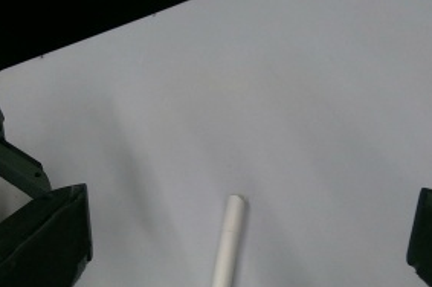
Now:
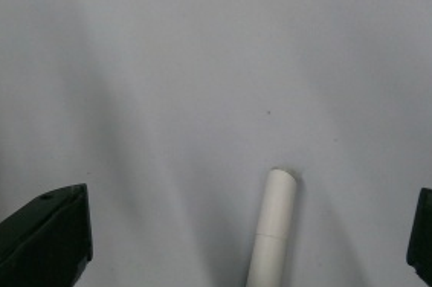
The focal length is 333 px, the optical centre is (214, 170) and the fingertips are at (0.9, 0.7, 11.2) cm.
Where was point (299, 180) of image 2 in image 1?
[247, 202]
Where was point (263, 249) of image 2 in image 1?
[225, 241]
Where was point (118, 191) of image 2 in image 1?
[136, 212]
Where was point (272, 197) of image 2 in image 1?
[230, 210]
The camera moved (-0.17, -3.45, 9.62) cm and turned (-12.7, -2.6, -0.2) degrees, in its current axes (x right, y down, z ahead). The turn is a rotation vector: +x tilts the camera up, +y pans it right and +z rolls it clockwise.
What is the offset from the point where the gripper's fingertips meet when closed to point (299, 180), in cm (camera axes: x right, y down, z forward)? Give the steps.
In image 1: (247, 202)
Lens distortion: small
Without the rotation = (247, 202) rotated by (12.7, 2.6, 0.2) degrees = (263, 128)
Disparity in y = 128 - 180 = -52 px
Pixels from centre = 128 - 170 = -42 px
Depth = (focal length · move down - pixels from centre · move ahead) / disparity = (333 · (-3.45) - (-42) · 9.62) / (-52) = (-1148.85 - (-404.04)) / (-52) = -744.81 / (-52) = 14.3 cm
Right of the camera = (x - centre x) · depth / focal length = (299 - 214) · 14.3 / 333 = 3.7 cm
Down from the camera = (y - centre y) · depth / focal length = (180 - 170) · 14.3 / 333 = 0.4 cm
Offset = (right, down, depth) - fingertips = (3.7, 0.4, 14.3) - (0.9, 0.7, 11.2) = (2.8, -0.3, 3.1) cm
Between the fingers? no
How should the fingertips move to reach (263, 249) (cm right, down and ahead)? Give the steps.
In image 1: (225, 241)
Lens distortion: small
Without the rotation = (225, 241) rotated by (12.7, 2.6, 0.2) degrees = (240, 166)
Disparity in y = 166 - 249 = -83 px
Pixels from centre = 166 - 170 = -4 px
Depth = (focal length · move down - pixels from centre · move ahead) / disparity = (333 · (-3.45) - (-4) · 9.62) / (-83) = (-1148.85 - (-38.48)) / (-83) = -1110.37 / (-83) = 13.4 cm
Right of the camera = (x - centre x) · depth / focal length = (263 - 214) · 13.4 / 333 = 2.0 cm
Down from the camera = (y - centre y) · depth / focal length = (249 - 170) · 13.4 / 333 = 3.2 cm
Offset = (right, down, depth) - fingertips = (2.0, 3.2, 13.4) - (0.9, 0.7, 11.2) = (1.1, 2.5, 2.2) cm
Between the fingers? no
